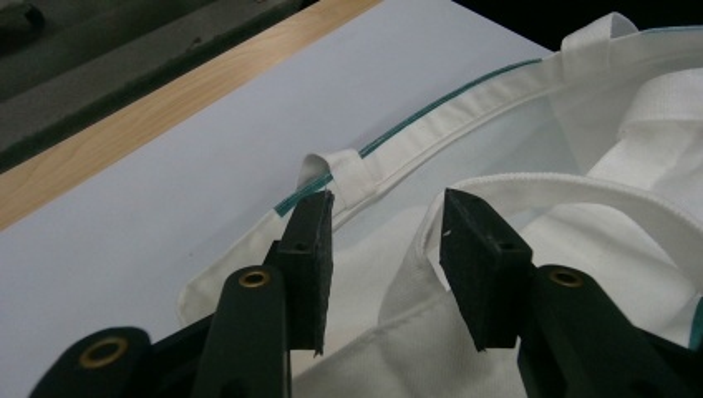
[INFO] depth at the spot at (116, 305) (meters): 0.239
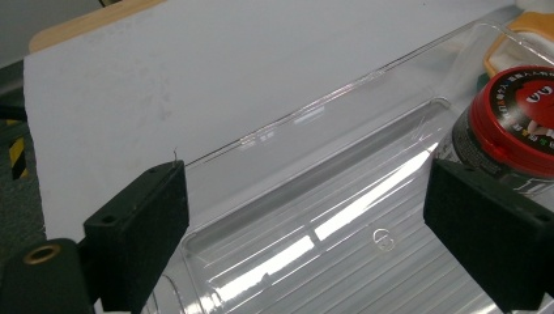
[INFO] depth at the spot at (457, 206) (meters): 0.079
